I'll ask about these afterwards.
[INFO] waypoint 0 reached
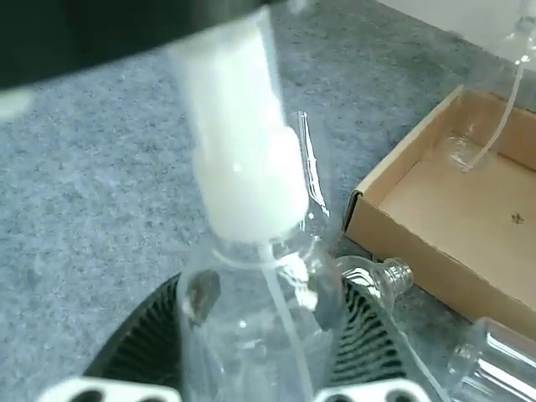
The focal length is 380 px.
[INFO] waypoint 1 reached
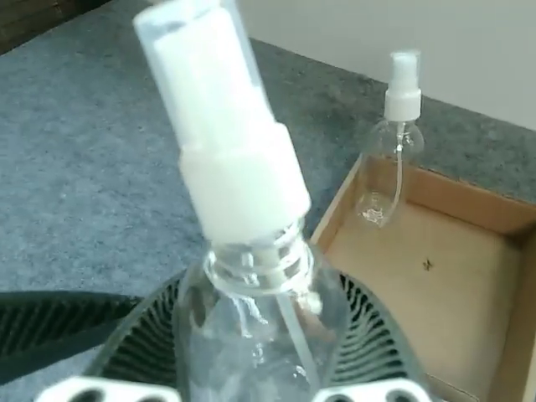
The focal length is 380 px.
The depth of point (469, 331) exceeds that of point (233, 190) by 19.4 centimeters.
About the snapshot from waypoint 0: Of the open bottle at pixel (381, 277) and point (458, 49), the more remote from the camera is point (458, 49).
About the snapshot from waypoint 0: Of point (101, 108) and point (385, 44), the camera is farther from point (385, 44).
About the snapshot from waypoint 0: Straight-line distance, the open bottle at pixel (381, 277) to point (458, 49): 32.5 centimeters.
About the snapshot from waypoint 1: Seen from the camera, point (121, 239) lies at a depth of 33.6 centimeters.
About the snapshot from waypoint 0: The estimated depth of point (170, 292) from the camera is 10.7 centimeters.
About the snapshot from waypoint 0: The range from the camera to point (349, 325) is 9.9 centimeters.
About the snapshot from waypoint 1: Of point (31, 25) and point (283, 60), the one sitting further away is point (31, 25).
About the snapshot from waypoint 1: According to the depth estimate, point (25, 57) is 53.9 centimeters from the camera.
